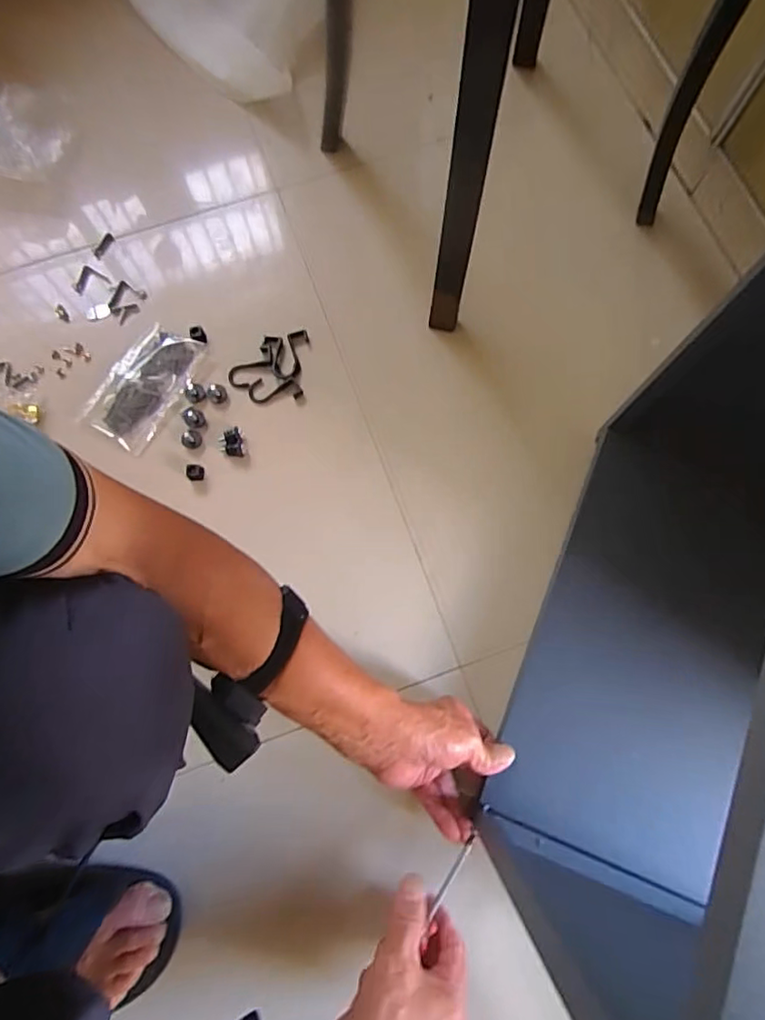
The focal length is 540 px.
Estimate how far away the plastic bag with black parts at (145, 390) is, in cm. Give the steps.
Edges: (199, 327), (117, 444)
Physical size ≈ 15.7 cm
Size in pixels = √((199 - 117)² + (444 - 327)²) = 143 px
Distance from the camera = focal length · physical size / size in pixels = 540 · 15.7 / 143 = 59.3 cm
